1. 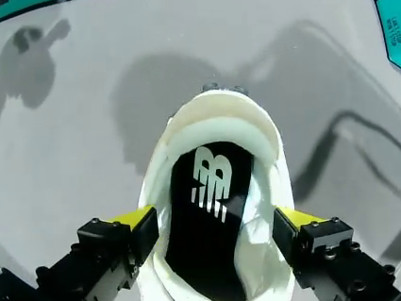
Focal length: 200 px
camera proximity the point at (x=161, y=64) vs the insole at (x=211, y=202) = insole at (x=211, y=202)
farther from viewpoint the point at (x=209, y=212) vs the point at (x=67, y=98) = point at (x=67, y=98)
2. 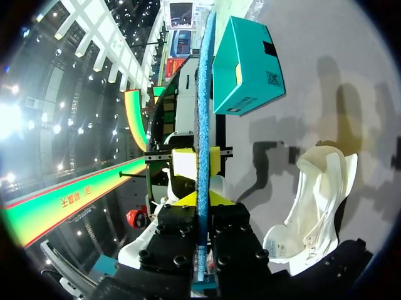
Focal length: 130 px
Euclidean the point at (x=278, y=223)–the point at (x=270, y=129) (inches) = 12.0
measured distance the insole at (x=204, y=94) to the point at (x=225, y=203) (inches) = 3.0
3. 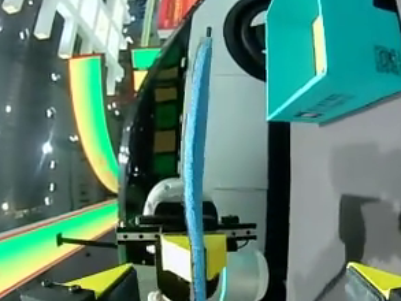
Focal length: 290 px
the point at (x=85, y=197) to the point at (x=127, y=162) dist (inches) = 187.6
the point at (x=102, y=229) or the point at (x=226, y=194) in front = point at (x=226, y=194)
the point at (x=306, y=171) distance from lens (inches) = 31.2
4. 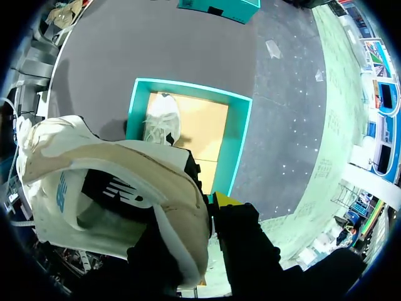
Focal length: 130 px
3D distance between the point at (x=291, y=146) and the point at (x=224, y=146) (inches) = 57.0
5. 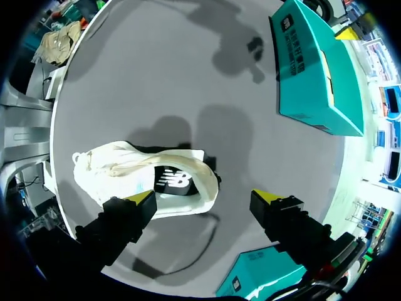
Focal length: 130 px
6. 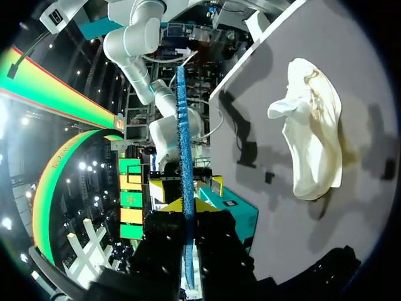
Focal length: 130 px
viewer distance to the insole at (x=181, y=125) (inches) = 3.4
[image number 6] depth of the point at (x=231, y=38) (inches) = 61.8
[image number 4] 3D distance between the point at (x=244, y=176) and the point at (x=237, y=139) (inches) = 46.1
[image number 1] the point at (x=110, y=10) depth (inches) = 7.2
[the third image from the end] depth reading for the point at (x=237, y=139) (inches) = 14.5
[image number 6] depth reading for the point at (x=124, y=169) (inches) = 226.7
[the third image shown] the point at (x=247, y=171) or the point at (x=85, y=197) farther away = point at (x=85, y=197)
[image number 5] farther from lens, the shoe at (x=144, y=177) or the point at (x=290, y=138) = point at (x=290, y=138)
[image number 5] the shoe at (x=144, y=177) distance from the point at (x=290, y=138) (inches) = 12.4
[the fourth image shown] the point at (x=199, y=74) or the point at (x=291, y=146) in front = point at (x=199, y=74)
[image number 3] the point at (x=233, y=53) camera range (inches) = 106.0
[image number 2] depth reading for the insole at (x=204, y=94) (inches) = 3.1
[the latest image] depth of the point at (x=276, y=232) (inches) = 11.9
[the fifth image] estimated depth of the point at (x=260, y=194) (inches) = 3.6
